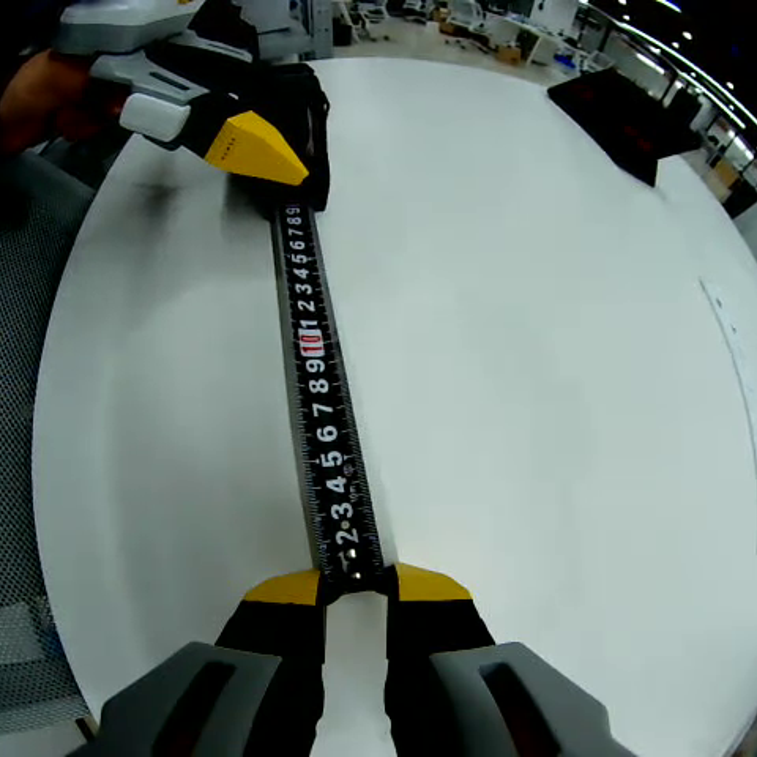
Jaw opening for the tape measure (cm)? Roughly is fine. Spell it out.

Two centimetres.

What's the depth of the tape measure in this frame (cm)? Roughly is fine. Spell it out.

Twelve centimetres.

